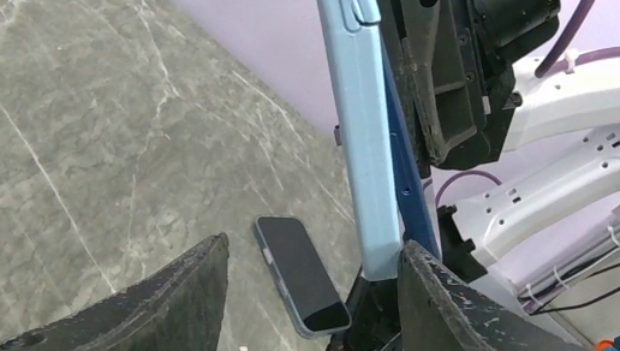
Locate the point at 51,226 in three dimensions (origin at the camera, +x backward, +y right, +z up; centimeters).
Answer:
(-44.2, -21.7, -4.3)

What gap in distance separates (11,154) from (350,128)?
432 mm

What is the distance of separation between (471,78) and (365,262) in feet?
0.44

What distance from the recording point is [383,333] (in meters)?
0.57

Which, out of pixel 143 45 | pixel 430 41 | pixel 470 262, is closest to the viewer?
pixel 430 41

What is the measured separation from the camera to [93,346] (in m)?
0.07

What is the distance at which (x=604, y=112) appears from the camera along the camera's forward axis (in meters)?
0.40

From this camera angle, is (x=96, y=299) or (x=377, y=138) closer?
(x=377, y=138)

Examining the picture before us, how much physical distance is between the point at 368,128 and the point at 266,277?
0.44 m

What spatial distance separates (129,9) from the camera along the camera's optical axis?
73.7 cm

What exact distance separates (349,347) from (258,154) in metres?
0.28

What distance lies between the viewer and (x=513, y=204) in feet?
1.67

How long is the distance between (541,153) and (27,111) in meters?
0.66

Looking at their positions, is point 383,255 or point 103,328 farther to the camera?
point 383,255

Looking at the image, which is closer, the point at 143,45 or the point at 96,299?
the point at 96,299

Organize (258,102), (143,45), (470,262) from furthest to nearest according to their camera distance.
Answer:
(258,102) > (143,45) > (470,262)

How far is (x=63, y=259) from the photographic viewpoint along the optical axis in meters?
0.43

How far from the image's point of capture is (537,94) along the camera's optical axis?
1.235ft

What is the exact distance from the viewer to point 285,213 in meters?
0.64

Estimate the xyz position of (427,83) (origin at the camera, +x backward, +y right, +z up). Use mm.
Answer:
(-193, 44, 34)

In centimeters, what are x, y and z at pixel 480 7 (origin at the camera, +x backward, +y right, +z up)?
(-30.5, 10.1, 9.9)

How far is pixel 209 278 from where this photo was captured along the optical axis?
4.95 inches

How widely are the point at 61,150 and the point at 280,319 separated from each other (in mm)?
266
